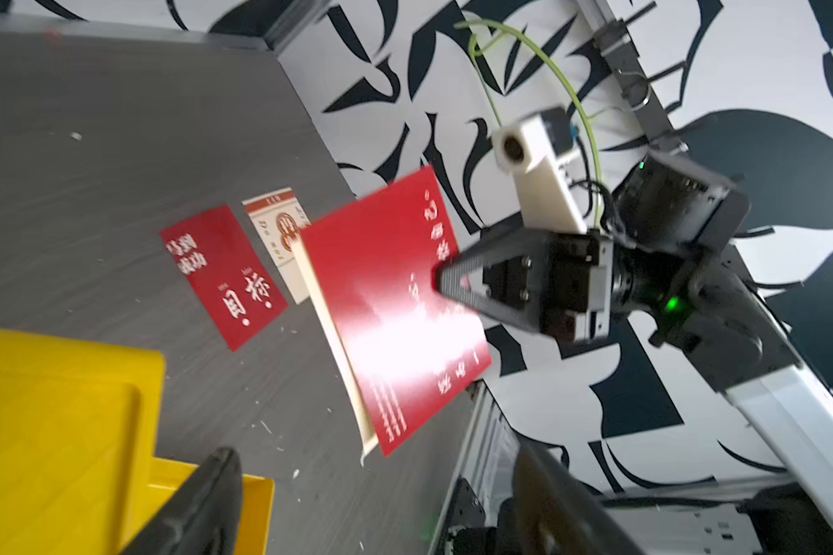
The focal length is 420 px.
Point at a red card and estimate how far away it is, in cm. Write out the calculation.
Location: (208, 245)
Endpoints: (192, 218), (259, 329)
Size in pixels = √((259 − 192)² + (329 − 218)²) = 130 px
Physical size ≈ 14.2 cm
Distance from the camera = focal length × physical size ÷ size in pixels = 420 × 14.2 ÷ 130 = 45.9 cm
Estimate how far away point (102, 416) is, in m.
0.140
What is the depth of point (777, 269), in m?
0.580
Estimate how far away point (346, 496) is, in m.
0.484
